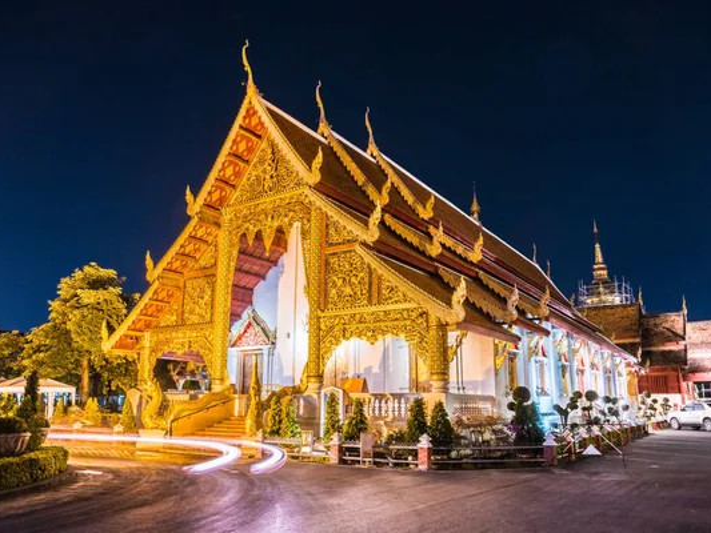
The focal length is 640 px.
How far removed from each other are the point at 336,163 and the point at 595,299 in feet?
162

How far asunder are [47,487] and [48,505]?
1.66 meters

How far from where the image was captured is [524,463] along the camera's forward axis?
12.0m

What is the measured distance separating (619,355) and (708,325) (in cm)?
1504

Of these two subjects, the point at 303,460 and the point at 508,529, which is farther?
the point at 303,460

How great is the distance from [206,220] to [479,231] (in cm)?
1209

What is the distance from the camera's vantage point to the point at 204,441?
1491 centimetres

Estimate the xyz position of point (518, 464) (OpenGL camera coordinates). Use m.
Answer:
(3.06, -3.72, -11.98)

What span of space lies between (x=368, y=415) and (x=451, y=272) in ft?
15.0

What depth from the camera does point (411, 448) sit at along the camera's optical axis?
1185cm

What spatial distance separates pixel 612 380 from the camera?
29474mm

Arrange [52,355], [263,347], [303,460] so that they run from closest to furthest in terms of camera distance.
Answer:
[303,460], [263,347], [52,355]

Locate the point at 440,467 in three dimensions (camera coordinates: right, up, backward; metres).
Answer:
(1.57, -3.69, -11.71)

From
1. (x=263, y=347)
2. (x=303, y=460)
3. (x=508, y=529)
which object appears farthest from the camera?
(x=263, y=347)

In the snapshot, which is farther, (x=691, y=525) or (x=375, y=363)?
(x=375, y=363)

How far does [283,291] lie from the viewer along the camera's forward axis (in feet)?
69.2

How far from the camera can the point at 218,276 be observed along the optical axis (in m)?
18.0

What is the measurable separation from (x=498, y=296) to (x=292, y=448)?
27.1 ft

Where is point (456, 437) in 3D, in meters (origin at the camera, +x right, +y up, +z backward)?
(2.00, -3.39, -12.60)

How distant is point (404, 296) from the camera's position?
13.9m

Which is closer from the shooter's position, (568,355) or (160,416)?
(160,416)

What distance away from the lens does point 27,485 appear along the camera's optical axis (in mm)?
8793

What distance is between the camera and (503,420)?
1550 centimetres
